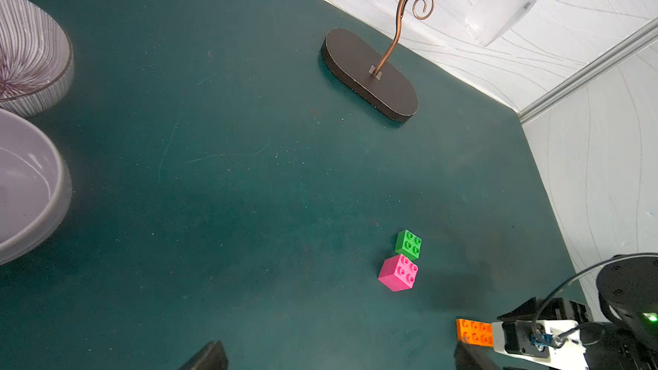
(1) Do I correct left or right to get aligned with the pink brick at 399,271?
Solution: Right.
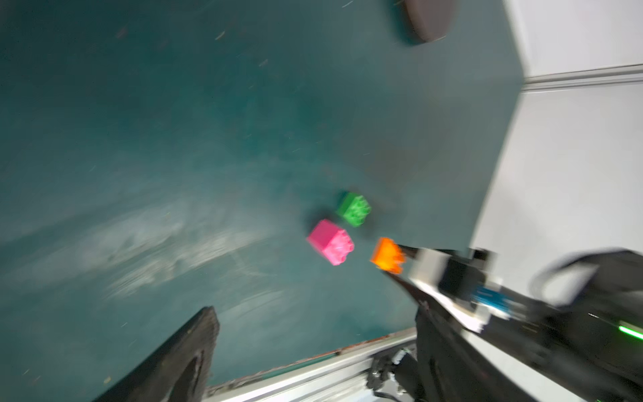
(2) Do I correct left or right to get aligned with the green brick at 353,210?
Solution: Right.
